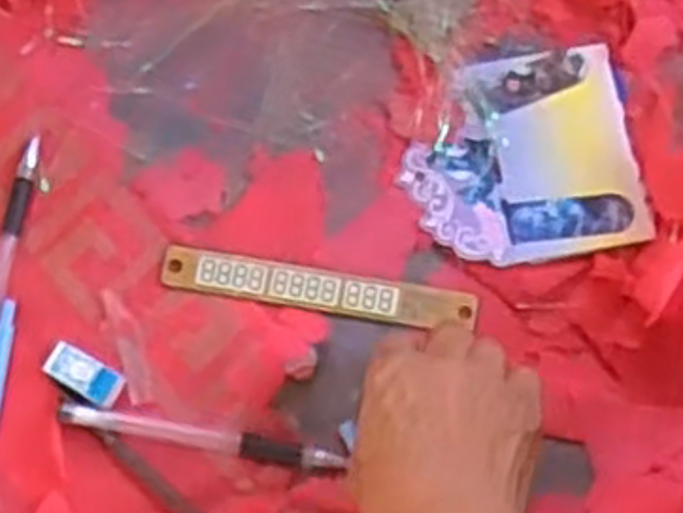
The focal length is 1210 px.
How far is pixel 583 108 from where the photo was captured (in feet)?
1.90

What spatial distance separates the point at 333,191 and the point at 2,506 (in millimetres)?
209

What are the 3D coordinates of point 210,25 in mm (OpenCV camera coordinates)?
(-64, -113, 589)

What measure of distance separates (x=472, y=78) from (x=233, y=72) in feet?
0.38

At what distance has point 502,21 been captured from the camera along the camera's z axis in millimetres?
595

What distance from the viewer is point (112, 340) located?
56.5cm

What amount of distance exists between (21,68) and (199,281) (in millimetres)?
139

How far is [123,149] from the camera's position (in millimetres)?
585

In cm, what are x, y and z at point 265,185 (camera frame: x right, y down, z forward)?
(-3.7, -3.4, 58.1)

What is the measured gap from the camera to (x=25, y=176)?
1.910ft

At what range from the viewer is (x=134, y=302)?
56.9 cm

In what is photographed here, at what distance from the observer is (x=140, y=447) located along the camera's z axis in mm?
551

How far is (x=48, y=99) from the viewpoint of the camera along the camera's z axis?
1.934ft

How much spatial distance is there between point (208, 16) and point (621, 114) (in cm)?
20.7

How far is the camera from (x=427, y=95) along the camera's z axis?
58.2 centimetres

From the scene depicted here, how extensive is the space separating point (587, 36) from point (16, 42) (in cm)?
28.2

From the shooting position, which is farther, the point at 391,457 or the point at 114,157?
the point at 114,157

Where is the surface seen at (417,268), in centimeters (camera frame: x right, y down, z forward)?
(3.6, 0.6, 57.0)

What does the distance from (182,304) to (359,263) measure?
8.6cm

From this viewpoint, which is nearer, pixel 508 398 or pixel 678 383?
pixel 508 398

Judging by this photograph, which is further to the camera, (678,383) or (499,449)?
(678,383)
